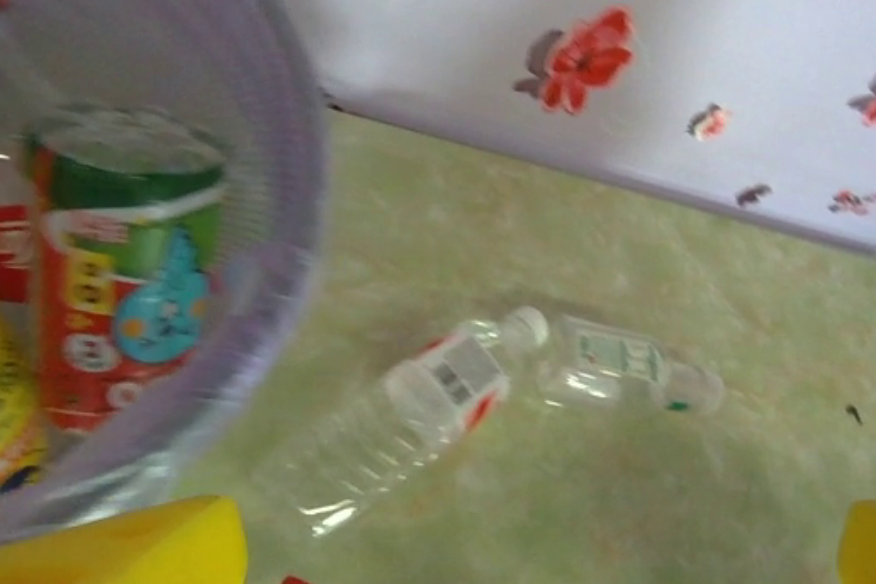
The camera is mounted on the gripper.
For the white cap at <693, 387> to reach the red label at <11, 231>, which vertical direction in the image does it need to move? up
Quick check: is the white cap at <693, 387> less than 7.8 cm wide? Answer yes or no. Yes.
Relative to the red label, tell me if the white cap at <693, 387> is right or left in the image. right
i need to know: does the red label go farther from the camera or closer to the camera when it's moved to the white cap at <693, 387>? farther
